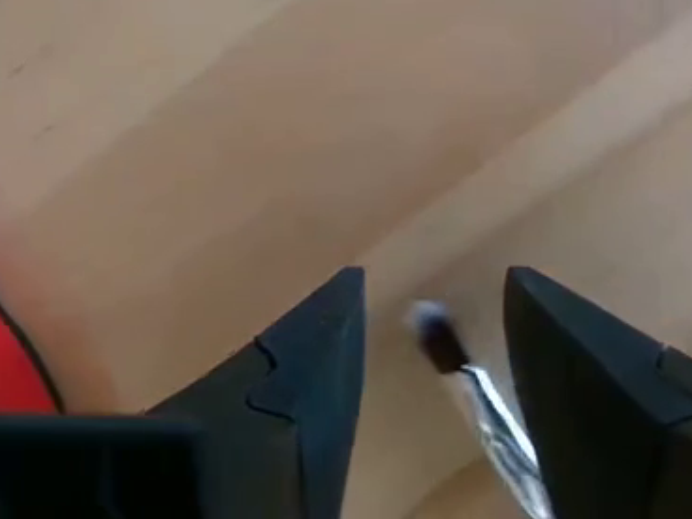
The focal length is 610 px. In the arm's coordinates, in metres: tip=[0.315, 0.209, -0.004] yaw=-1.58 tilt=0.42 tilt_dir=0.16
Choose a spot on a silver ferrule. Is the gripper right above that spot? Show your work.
Silver ferrule: pixel (465, 388)
Spot straight below the gripper: (417, 293)
Error right in the picture ≈ 0.009 m
Error up in the picture ≈ -0.017 m
Picture right, in the arm's axes = (cos(yaw), sin(yaw)) = (cos(-1.58), sin(-1.58)) = (-0.009, -1.000)
Picture up, in the arm's axes = (-sin(yaw), cos(yaw)) = (1.000, -0.009)
Move = error right × picture right + error up × picture up = 0.009 × (-0.009, -1.000) + (-0.017) × (1.000, -0.009) = (-0.017, -0.009) m
New position = tip + move = (0.315, 0.209) + (-0.017, -0.009) = (0.298, 0.200) m
Distance to move = √((-0.017)² + (-0.009)²) = 0.019 m
Lined up (within 0.02 m)? 0.019 < 0.02, so yes
